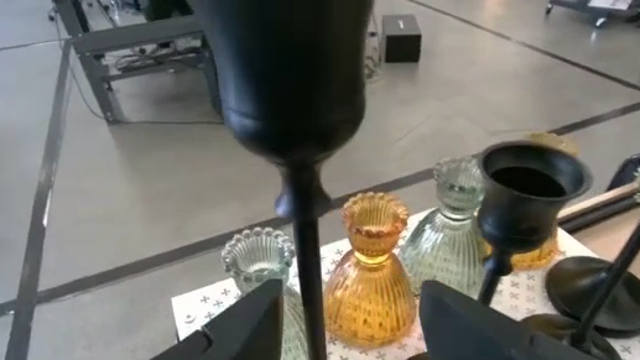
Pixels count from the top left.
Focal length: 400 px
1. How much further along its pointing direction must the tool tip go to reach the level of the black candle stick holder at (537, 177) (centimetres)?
5.1 cm.
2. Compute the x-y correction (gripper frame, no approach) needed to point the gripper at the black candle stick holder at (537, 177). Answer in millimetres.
Right 73 mm and up 22 mm.
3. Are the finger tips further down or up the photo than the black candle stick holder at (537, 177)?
Down.
